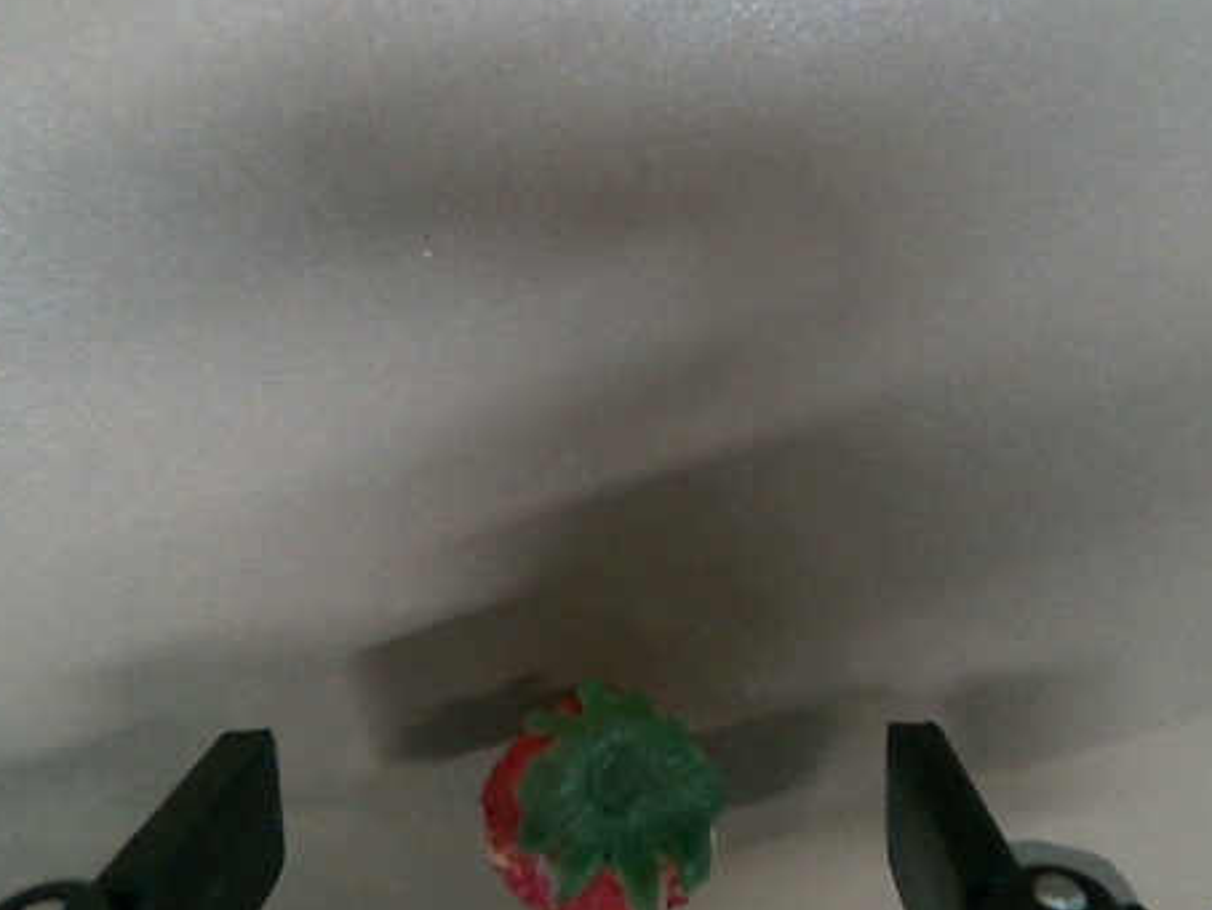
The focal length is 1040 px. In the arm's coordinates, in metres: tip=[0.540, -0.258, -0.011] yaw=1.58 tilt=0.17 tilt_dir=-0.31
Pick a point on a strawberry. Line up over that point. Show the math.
Strawberry: pixel (601, 801)
Spot straight below the gripper: (584, 743)
Offset right in the image ~ 0.005 m
Offset up in the image ~ 0.007 m, ignoring height (the point only appears below the landing spot because of the viewpoint)
Image right, in the arm's axes = (cos(yaw), sin(yaw)) = (cos(1.58), sin(1.58)) = (-0.009, 1.000)
Image up, in the arm's axes = (-sin(yaw), cos(yaw)) = (-1.000, -0.009)
Move = offset right * image right + offset up * image up = 0.005 * (-0.009, 1.000) + 0.007 * (-1.000, -0.009) = (-0.007, 0.005) m
Target = tip + move = (0.540, -0.258) + (-0.007, 0.005) = (0.533, -0.253) m
Distance to move = sqrt((-0.007)**2 + 0.005**2) = 0.009 m
Lined up already (within 0.02 m)? 0.009 < 0.02, so yes
